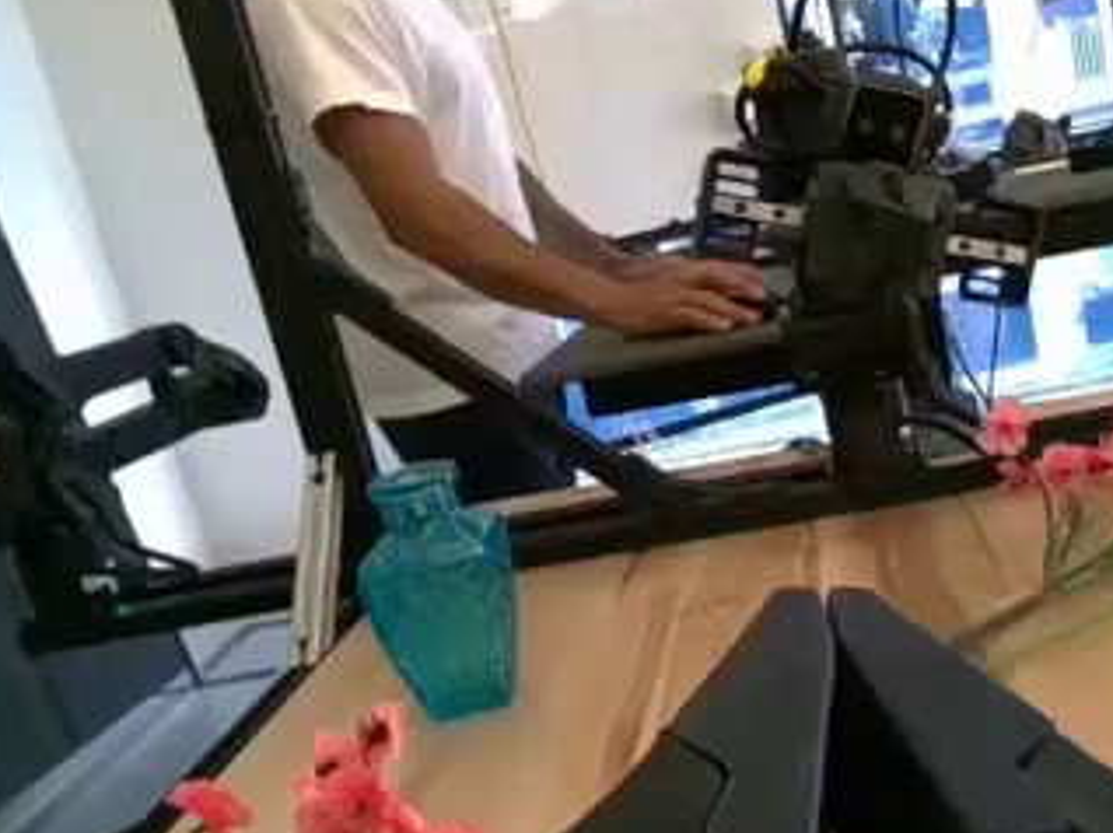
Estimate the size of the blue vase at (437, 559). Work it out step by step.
Real size ≈ 13.2 cm
Endpoints: (437, 463), (437, 719)
Apparent size = 719 - 463 = 256 px
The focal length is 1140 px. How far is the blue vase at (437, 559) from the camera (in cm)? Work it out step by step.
Depth = focal length · real size / apparent size = 1140 · 13.2 / 256 = 58.8 cm
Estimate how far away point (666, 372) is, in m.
1.156
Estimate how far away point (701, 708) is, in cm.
7.9
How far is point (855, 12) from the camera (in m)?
3.378
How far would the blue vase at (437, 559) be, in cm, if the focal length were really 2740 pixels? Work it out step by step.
Depth = focal length · real size / apparent size = 2740 · 13.2 / 256 = 141.3 cm
